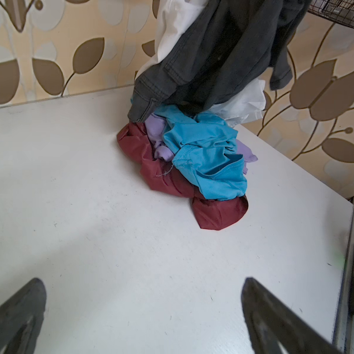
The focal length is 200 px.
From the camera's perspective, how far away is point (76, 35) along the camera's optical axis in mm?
446

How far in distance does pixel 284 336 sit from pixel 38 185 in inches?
14.25

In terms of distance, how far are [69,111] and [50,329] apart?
42.6 cm

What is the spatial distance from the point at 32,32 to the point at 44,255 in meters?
0.428

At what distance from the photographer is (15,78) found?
39.3 centimetres

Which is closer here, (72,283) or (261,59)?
(72,283)

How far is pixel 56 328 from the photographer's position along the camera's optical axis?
0.683ft

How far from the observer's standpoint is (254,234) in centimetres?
42.5

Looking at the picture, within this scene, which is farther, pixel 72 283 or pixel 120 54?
pixel 120 54

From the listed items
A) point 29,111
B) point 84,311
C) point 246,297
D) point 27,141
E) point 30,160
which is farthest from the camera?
point 29,111

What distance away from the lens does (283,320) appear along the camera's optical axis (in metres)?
0.075

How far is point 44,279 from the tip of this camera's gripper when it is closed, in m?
0.219

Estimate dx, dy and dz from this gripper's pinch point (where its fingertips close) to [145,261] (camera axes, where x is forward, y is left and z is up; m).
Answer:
(0.206, 0.034, -0.071)

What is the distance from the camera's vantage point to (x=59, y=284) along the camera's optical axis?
0.770ft

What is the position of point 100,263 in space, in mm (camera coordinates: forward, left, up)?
(271, 111, -117)

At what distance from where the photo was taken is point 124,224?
32.5cm

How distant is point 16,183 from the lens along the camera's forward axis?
0.956 feet

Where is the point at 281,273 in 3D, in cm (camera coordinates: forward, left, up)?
(38.7, -18.0, -16.1)

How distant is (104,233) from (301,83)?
698 mm

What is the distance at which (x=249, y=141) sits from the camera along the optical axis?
683 millimetres

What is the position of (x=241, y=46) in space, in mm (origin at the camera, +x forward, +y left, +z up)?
(312, -92, 181)

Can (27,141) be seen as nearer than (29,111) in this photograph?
Yes

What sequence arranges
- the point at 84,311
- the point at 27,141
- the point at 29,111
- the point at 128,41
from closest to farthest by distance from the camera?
the point at 84,311
the point at 27,141
the point at 29,111
the point at 128,41

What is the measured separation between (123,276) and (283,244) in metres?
0.330

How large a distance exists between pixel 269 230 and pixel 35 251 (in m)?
0.433

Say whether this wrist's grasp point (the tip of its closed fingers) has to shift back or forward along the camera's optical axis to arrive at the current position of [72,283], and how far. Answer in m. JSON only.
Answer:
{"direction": "forward", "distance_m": 0.148}

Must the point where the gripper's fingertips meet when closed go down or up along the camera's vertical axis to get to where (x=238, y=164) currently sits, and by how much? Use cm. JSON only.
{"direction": "up", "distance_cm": 7.2}
